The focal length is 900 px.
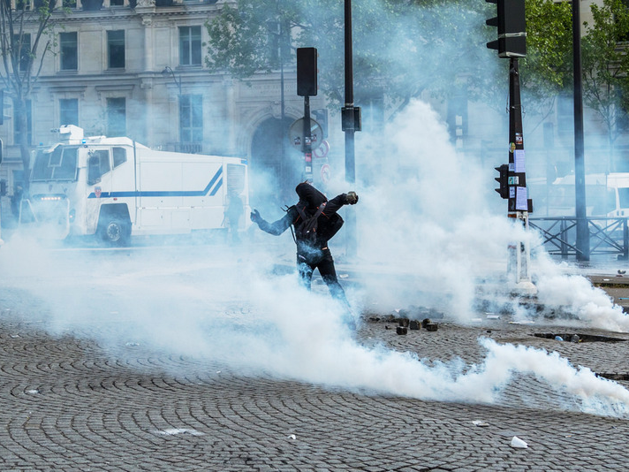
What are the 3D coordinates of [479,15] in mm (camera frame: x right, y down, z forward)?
(3385, -4528, 18535)

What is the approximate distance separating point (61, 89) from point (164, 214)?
20.4ft

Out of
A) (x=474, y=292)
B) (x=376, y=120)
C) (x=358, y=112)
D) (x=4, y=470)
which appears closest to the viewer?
(x=4, y=470)

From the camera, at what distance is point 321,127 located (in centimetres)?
1501

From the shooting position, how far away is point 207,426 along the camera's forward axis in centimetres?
502

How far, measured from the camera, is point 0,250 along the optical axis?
2093 cm

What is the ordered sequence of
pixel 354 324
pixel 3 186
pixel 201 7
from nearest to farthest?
pixel 354 324
pixel 201 7
pixel 3 186

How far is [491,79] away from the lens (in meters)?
23.0

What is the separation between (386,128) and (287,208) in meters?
6.72

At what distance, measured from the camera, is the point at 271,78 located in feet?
64.7

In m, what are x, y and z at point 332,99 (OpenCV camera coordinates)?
(0.46, -3.44, 22.73)

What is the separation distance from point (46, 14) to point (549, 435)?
16.5 m

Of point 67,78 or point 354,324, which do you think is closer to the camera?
point 354,324

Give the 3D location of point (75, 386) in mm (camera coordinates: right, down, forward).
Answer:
(-1644, 1036, 6205)

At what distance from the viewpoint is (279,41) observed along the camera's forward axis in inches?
613

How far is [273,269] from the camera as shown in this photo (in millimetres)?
12820

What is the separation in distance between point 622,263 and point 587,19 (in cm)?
2635

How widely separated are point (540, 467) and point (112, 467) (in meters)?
1.99

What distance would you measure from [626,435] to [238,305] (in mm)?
6842

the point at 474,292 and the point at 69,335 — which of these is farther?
the point at 474,292

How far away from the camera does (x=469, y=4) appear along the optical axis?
18237 mm

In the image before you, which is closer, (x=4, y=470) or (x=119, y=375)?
(x=4, y=470)

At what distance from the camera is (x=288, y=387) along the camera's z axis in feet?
20.1
